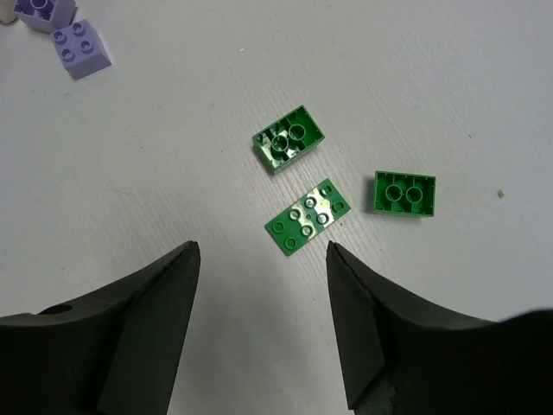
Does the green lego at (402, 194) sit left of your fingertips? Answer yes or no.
No.
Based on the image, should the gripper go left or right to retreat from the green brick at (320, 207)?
Left.
